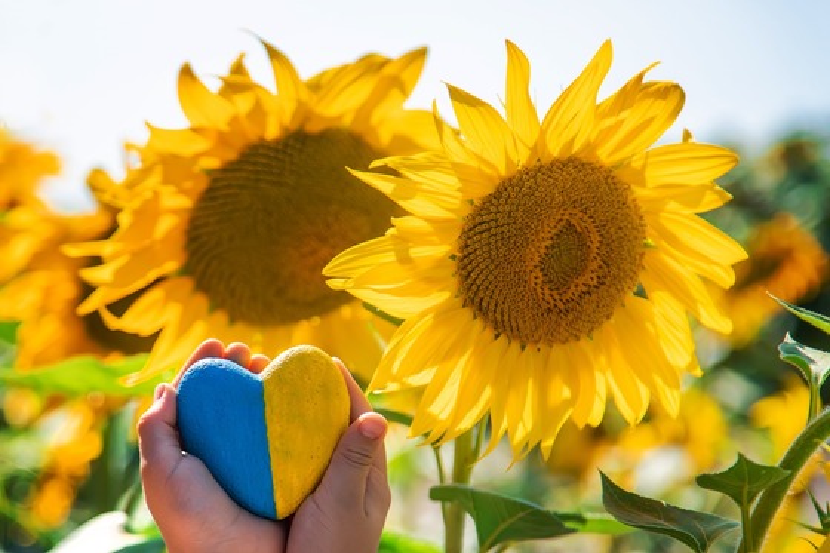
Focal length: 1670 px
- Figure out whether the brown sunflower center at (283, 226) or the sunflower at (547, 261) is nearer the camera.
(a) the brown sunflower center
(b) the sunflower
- b
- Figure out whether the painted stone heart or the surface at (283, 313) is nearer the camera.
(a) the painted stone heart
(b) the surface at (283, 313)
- a
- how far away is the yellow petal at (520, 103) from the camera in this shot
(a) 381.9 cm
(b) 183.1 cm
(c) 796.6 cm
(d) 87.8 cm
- d
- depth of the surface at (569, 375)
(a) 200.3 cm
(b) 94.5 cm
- b
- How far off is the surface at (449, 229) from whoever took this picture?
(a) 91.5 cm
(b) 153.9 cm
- a
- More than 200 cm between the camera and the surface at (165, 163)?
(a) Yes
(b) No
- b
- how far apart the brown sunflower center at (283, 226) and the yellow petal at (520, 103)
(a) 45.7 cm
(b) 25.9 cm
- b
